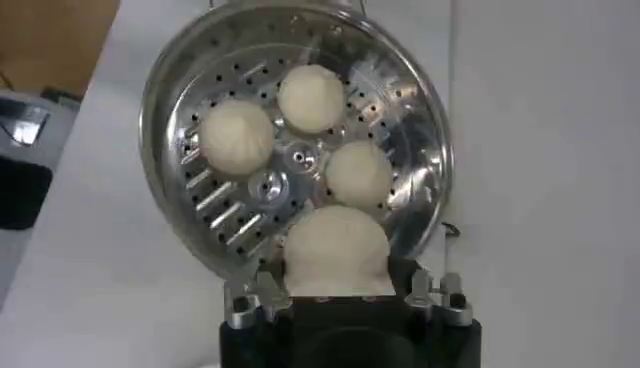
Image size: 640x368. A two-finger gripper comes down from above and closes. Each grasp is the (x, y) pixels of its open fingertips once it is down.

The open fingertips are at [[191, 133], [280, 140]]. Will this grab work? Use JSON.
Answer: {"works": true}

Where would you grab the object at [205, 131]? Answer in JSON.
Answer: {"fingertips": [[190, 132], [281, 145]]}

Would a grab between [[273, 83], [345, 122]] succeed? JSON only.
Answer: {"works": true}

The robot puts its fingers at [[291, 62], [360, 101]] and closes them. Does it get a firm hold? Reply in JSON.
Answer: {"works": false, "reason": "slips"}

